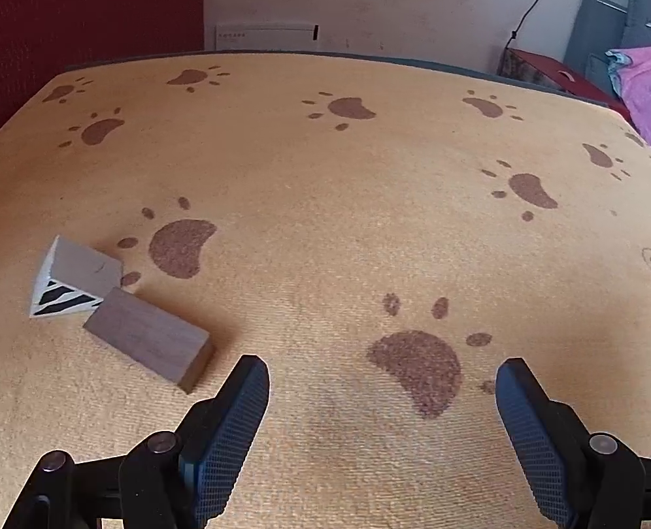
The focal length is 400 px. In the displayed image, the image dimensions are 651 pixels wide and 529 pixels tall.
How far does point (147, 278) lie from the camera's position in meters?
0.20

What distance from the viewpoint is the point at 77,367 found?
161 mm

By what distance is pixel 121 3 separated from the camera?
588mm

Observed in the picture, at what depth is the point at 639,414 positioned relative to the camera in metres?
0.15

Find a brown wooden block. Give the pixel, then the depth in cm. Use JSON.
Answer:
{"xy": [149, 337], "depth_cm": 16.0}

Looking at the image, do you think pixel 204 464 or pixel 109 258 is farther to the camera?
pixel 109 258

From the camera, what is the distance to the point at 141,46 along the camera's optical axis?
2.420ft

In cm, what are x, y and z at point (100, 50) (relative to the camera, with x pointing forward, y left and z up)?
(55.3, 40.7, 36.4)

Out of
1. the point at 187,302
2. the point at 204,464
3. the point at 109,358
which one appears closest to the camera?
the point at 204,464

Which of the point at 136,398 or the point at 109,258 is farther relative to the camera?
the point at 109,258

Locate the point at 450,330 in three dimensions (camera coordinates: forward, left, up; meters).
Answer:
(0.188, -0.060, -0.033)

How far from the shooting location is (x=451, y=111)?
344 mm

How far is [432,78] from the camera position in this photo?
0.40 metres

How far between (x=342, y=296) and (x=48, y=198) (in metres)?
0.22

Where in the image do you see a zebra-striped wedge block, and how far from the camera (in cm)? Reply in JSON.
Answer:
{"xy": [76, 279], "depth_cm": 17.1}

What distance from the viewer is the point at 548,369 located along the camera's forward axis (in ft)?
0.57

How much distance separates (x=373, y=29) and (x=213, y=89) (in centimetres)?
129.6

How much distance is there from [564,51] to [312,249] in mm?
1801

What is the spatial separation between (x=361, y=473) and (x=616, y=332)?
167 millimetres
